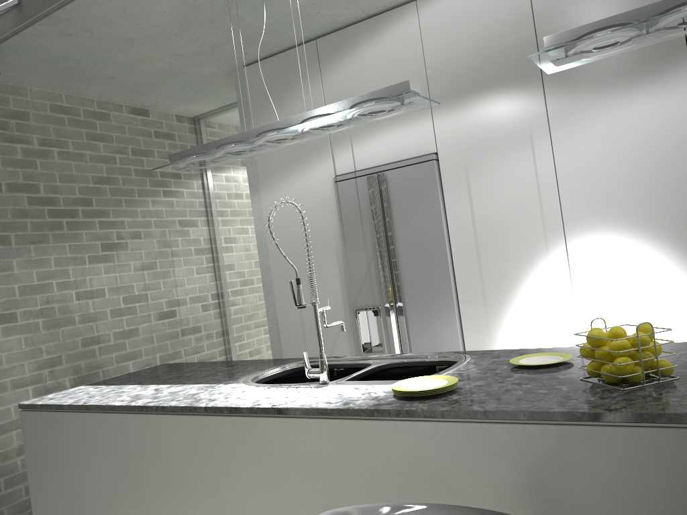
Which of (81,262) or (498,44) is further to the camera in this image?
(81,262)

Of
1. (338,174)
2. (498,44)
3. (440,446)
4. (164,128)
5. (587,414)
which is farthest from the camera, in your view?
(164,128)

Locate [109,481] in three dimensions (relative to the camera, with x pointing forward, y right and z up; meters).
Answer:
(2.52, -0.99, -0.95)

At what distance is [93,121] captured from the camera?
4687mm

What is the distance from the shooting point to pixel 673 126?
2.99 meters

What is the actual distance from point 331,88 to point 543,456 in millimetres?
3055

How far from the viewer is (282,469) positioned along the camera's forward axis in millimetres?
2006

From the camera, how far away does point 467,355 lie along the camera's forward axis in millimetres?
2451

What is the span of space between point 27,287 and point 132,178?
1283 millimetres

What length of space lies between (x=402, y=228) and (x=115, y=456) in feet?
6.93

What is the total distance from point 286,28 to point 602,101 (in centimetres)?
200

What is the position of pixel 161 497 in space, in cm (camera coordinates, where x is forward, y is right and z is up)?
(234, -72, -95)

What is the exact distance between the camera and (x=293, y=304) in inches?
170

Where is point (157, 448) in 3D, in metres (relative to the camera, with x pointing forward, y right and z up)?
(2.34, -0.73, -0.75)

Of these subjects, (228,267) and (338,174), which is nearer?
(338,174)

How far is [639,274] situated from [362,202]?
66.7 inches

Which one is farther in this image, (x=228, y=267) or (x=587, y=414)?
(x=228, y=267)

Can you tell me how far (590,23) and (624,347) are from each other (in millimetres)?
1101

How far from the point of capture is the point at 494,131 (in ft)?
11.4

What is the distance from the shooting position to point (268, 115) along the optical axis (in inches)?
171

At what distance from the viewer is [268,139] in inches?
107

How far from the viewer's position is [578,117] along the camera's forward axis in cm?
322

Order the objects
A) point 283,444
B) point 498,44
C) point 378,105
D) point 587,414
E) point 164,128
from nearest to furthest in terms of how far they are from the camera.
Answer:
point 587,414 < point 283,444 < point 378,105 < point 498,44 < point 164,128
